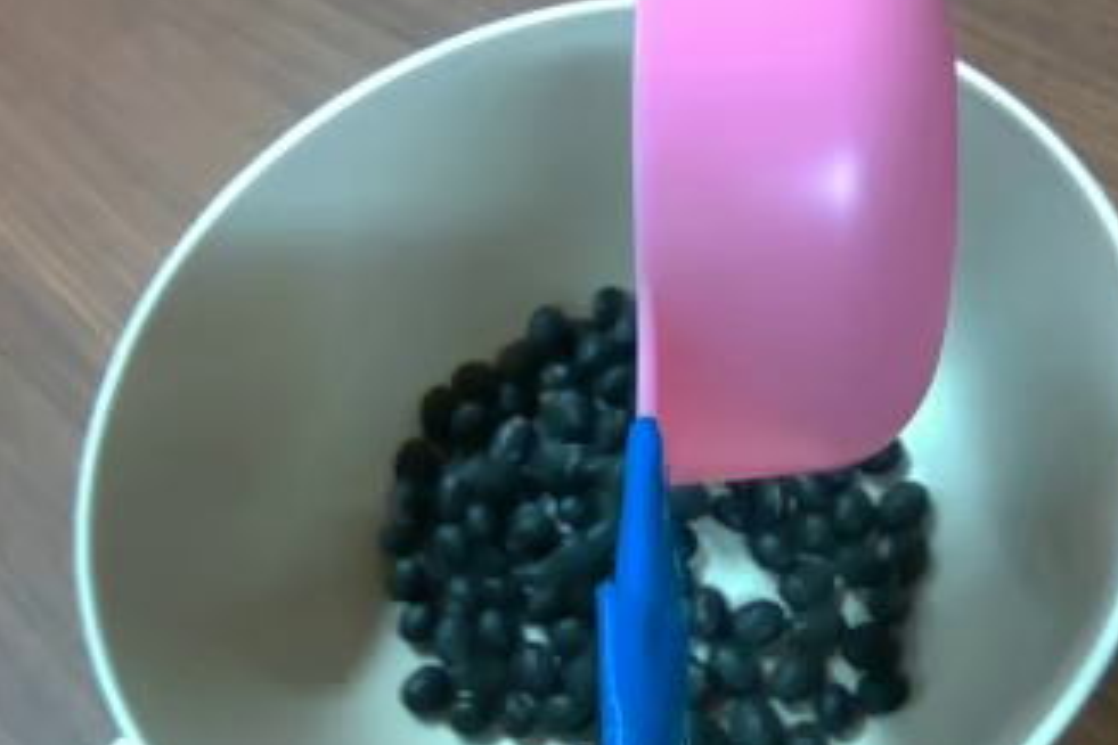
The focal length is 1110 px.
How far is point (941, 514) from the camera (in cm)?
21.3
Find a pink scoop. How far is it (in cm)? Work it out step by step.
Pixel: (794, 70)
Edges: (637, 199), (955, 199)
Size in the image = 955 − 637 = 318 px
Actual size ≈ 3.5 cm
Depth = focal length × actual size / size in the image = 1110 × 3.5 / 318 = 12.2 cm
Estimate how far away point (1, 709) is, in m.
0.28
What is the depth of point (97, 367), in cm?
32.8
